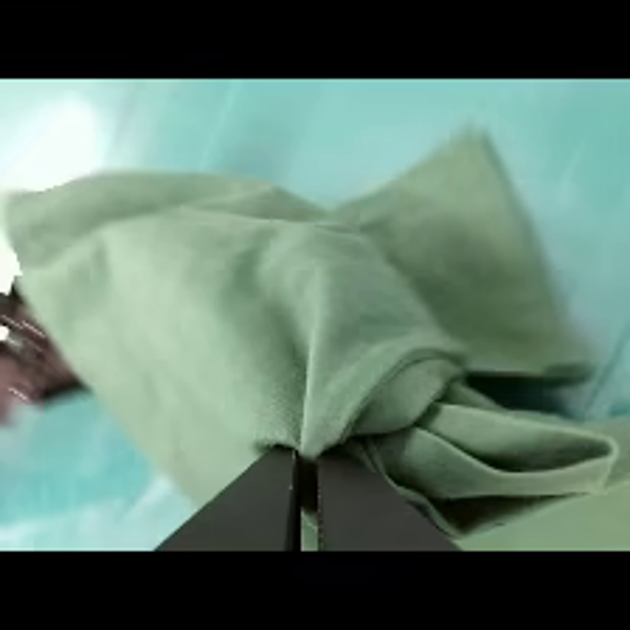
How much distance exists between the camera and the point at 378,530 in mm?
110

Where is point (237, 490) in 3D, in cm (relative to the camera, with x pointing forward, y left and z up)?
(12.8, 0.7, -2.8)

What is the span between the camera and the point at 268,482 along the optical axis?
0.132 metres

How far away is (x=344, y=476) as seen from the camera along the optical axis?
0.440 feet

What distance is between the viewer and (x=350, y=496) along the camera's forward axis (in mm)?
124

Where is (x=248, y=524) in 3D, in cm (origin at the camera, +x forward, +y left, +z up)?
(11.3, 0.4, -3.1)

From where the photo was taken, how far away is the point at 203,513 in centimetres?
11.8

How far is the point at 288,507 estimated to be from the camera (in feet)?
0.399

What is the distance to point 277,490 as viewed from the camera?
12.8 centimetres

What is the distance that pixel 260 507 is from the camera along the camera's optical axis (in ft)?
0.393

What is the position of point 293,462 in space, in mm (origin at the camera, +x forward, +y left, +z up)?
(144, -5, -25)

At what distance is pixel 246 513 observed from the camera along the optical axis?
117 mm
